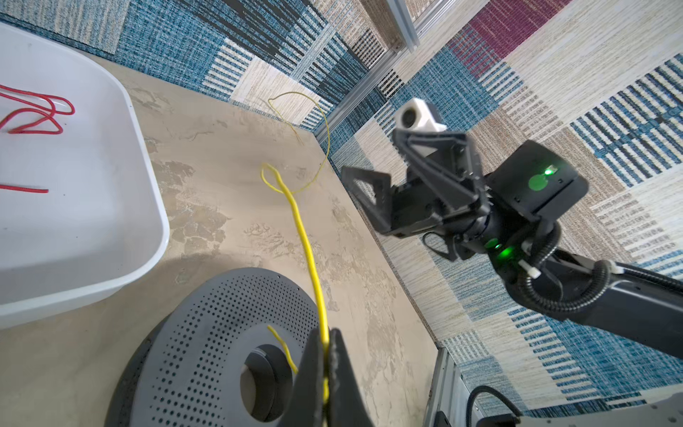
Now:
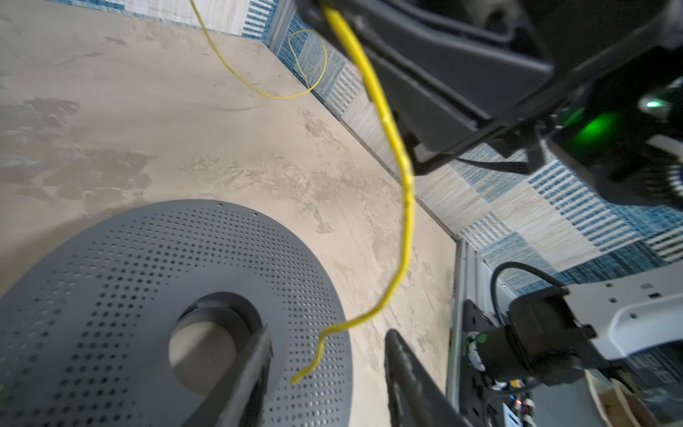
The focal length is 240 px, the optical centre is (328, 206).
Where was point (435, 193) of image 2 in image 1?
[427, 297]
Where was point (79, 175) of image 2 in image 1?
[185, 224]
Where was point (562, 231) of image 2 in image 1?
[534, 369]
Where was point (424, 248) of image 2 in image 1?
[409, 347]
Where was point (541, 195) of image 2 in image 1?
[517, 329]
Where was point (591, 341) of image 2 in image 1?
out of view
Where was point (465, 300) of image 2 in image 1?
[438, 411]
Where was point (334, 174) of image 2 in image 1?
[347, 258]
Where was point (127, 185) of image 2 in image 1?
[211, 238]
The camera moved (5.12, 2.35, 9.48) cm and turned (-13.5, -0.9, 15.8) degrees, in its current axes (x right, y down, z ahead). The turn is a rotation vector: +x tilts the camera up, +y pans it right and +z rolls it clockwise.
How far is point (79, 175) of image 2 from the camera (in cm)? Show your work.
Match in image 1: (185, 224)
Lens distortion: small
Corrected for the turn = (185, 224) rotated by (13.5, 0.9, -15.8) degrees = (194, 205)
Disparity in x = 194 - 79 = 115 px
Pixels from centre = 194 - 328 = -134 px
Depth = (focal length * move right - pixels from centre * move ahead) / disparity = (240 * 5.12 - (-134) * 9.48) / 115 = (1228.8 - (-1270.32)) / 115 = 2499.12 / 115 = 21.7 cm
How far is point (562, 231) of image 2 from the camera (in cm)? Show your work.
Match in image 1: (534, 369)
Lens distortion: small, but non-square pixels can throw off triangulation
Estimated depth ~ 52.3 cm
